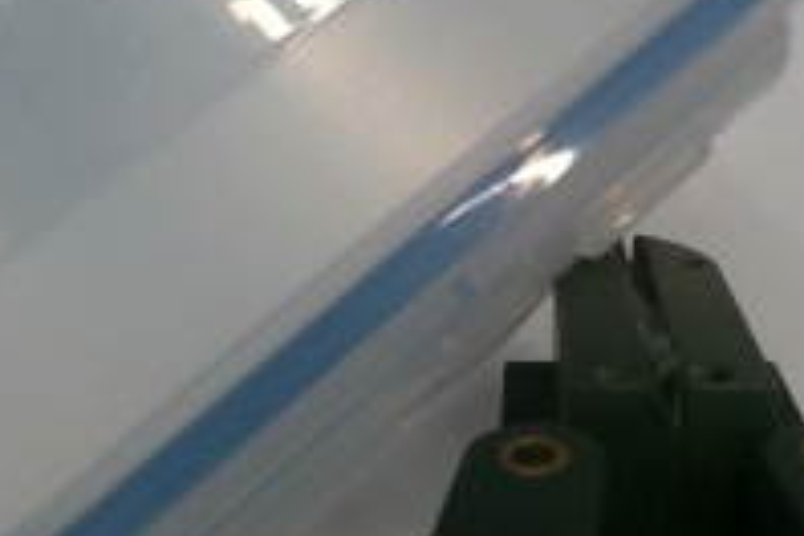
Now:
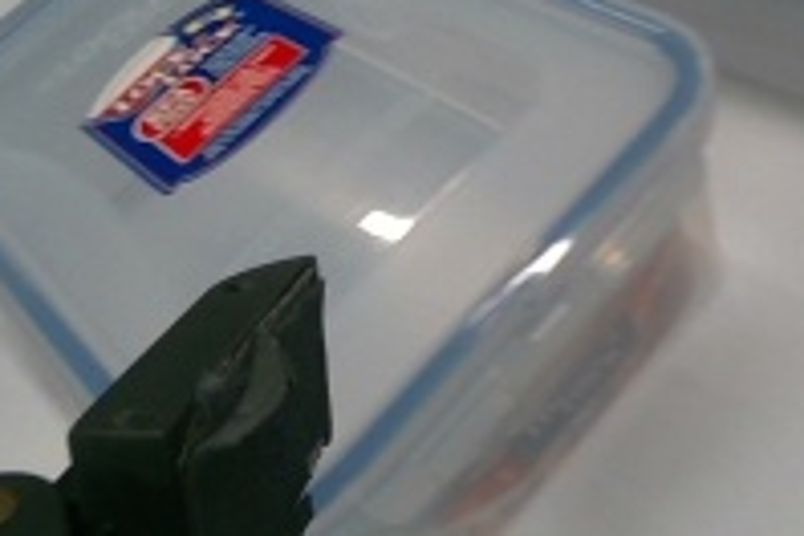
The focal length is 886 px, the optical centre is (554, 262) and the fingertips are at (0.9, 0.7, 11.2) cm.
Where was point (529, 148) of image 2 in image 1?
out of view
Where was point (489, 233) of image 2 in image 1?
[428, 94]
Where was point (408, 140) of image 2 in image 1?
out of view
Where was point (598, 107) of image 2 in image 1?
out of view
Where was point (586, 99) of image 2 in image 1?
out of view
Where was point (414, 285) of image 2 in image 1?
[282, 156]
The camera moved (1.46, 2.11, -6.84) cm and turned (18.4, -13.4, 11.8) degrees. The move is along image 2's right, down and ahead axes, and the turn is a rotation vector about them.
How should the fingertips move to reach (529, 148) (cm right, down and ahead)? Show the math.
In image 1: out of view, so can't triangulate
Depth ≈ 16.1 cm
Right of the camera = (x − centre x) × depth / focal length = (529 − 554) × 16.1 / 886 = -0.5 cm
Down from the camera = (y − centre y) × depth / focal length = (148 − 262) × 16.1 / 886 = -2.1 cm
Offset = (right, down, depth) − fingertips = (-0.5, -2.1, 16.1) − (0.9, 0.7, 11.2) = (-1.4, -2.8, 4.9) cm
Is that point where the fingertips would close? no
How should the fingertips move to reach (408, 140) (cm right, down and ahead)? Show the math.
In image 1: out of view, so can't triangulate
Depth ≈ 16.8 cm
Right of the camera = (x − centre x) × depth / focal length = (408 − 554) × 16.8 / 886 = -2.8 cm
Down from the camera = (y − centre y) × depth / focal length = (140 − 262) × 16.8 / 886 = -2.3 cm
Offset = (right, down, depth) − fingertips = (-2.8, -2.3, 16.8) − (0.9, 0.7, 11.2) = (-3.7, -3.0, 5.6) cm
Is that point where the fingertips would close? no
